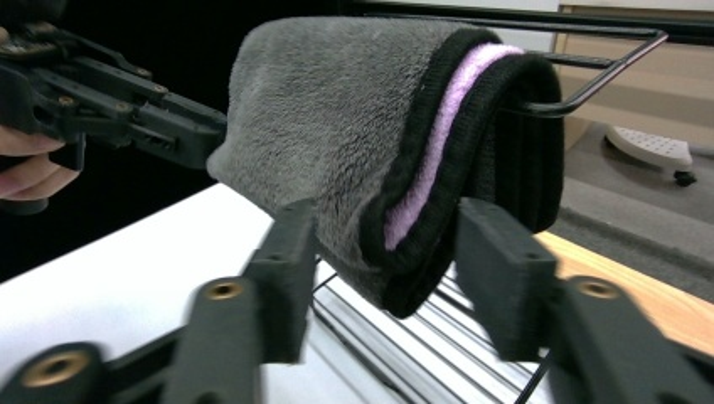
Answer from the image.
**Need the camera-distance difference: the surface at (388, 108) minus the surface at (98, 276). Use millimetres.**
about -333 mm

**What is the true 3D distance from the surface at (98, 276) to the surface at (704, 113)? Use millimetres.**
about 1464 mm

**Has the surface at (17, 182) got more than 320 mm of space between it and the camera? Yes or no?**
no

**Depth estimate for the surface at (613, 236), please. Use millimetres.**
about 1241 mm

